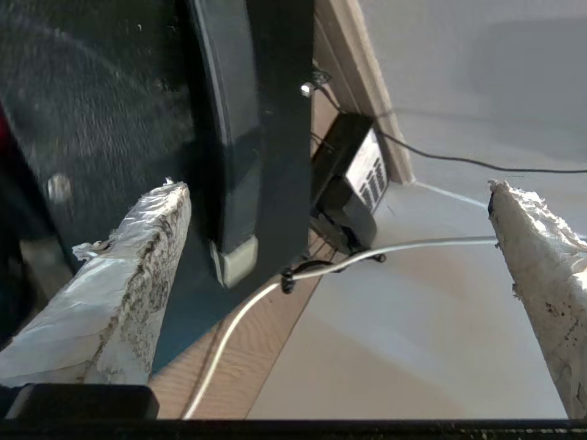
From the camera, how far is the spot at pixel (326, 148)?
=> 543 mm.
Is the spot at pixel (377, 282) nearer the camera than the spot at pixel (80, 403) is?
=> No.
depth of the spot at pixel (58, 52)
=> 136 mm.
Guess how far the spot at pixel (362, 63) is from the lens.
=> 443 mm.
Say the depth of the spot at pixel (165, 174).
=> 186 mm.
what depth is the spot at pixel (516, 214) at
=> 107 mm.
